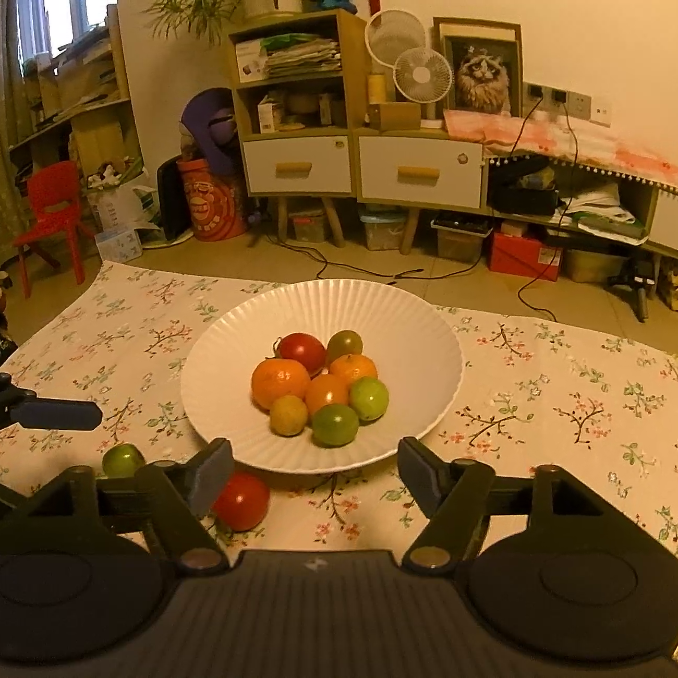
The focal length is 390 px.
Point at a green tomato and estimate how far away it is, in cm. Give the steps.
Location: (344, 342)
Edge pixels: (326, 351), (361, 338)
Size in pixels = √((361 − 326)² + (351 − 338)²) = 37 px
Physical size ≈ 3.0 cm
Distance from the camera = focal length × physical size / size in pixels = 390 × 3.0 / 37 = 31.6 cm
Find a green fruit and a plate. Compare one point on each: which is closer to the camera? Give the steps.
Green fruit: pixel (333, 422), depth ≈ 23.2 cm
Plate: pixel (414, 351), depth ≈ 30.3 cm
Depths: 23.2 < 30.3
Closer: green fruit
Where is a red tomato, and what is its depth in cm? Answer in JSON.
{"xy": [240, 507], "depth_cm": 21.2}
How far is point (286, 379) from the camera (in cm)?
26.9
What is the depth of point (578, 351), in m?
0.308
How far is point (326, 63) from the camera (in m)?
0.884
